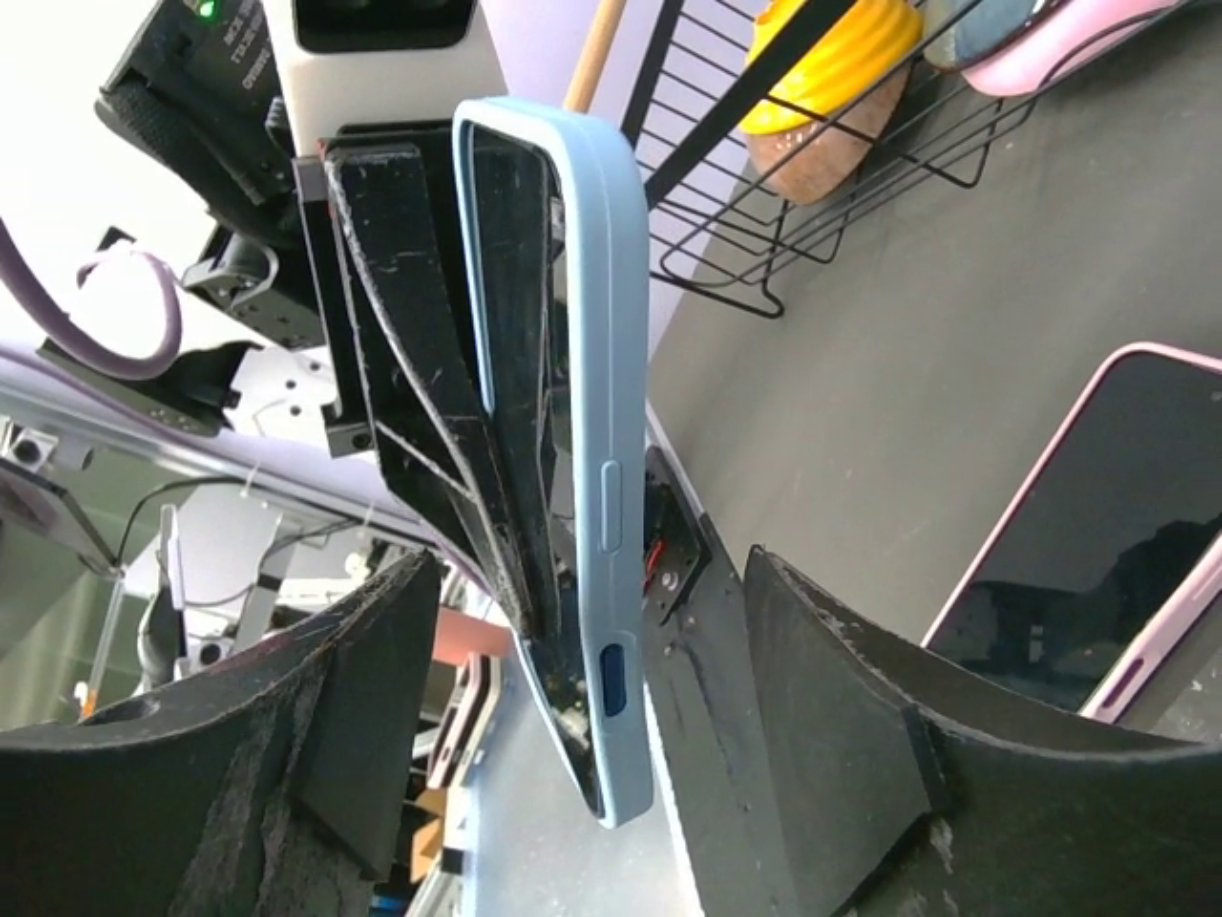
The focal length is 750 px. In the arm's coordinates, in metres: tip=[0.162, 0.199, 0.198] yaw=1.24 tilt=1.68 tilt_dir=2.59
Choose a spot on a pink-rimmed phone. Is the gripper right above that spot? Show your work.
Pink-rimmed phone: pixel (1093, 581)
Where the gripper would land: (1211, 797)
Offset right in the picture ≈ 0.014 m (measured in the arm's xy plane; from this camera angle, the point appears left of the landing spot)
Offset up in the picture ≈ 0.065 m
Picture right, in the arm's axes = (cos(yaw), sin(yaw)) = (cos(1.24), sin(1.24)) = (0.325, 0.946)
Picture up, in the arm's axes = (-sin(yaw), cos(yaw)) = (-0.946, 0.325)
Move = offset right × picture right + offset up × picture up = 0.014 × (0.325, 0.946) + 0.065 × (-0.946, 0.325) = (-0.057, 0.034) m
Goal = tip + move = (0.162, 0.199) + (-0.057, 0.034) = (0.105, 0.233) m
Distance to move = √((-0.057)² + 0.034²) = 0.066 m
Lined up (within 0.02 m)? 0.066 ≥ 0.02, so no
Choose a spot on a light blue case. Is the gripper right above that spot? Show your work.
Light blue case: pixel (592, 157)
Where the gripper would land: (1211, 797)
Offset right in the picture ≈ 0.071 m (measured in the arm's xy plane; from this camera angle, the point appears left of the landing spot)
Offset up in the picture ≈ -0.006 m (measured in the arm's xy plane; from this camera angle, the point appears above the landing spot)
Picture right, in the arm's axes = (cos(yaw), sin(yaw)) = (cos(1.24), sin(1.24)) = (0.325, 0.946)
Picture up, in the arm's axes = (-sin(yaw), cos(yaw)) = (-0.946, 0.325)
Move = offset right × picture right + offset up × picture up = 0.071 × (0.325, 0.946) + (-0.006) × (-0.946, 0.325) = (0.029, 0.065) m
Goal = tip + move = (0.162, 0.199) + (0.029, 0.065) = (0.191, 0.264) m
Distance to move = √(0.029² + 0.065²) = 0.071 m
Lined up (within 0.02 m)? 0.071 ≥ 0.02, so no
